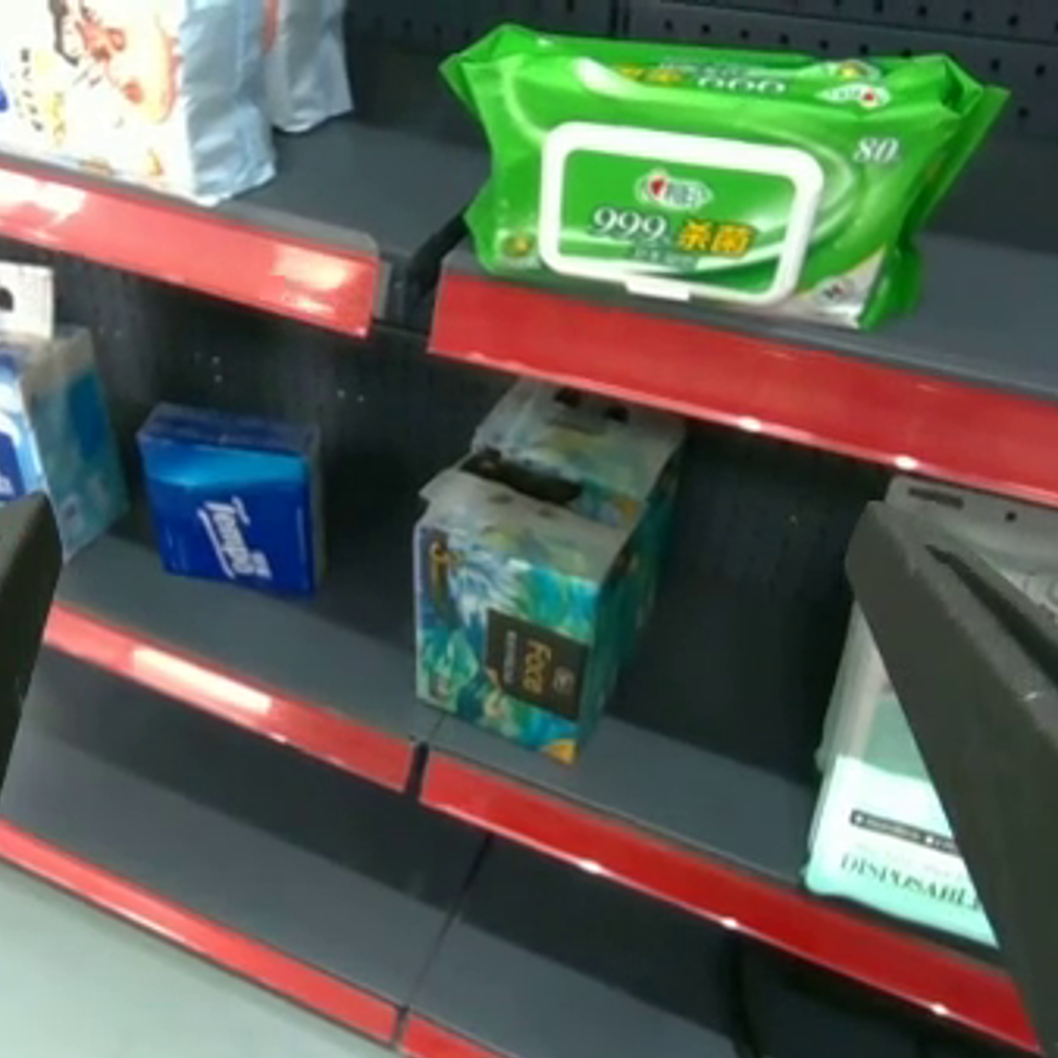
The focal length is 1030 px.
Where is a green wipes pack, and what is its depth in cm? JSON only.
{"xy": [715, 173], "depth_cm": 42.6}
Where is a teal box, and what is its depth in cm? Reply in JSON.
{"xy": [549, 564], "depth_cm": 66.8}
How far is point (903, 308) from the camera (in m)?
0.468
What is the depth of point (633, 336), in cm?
48.8
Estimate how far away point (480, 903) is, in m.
1.129
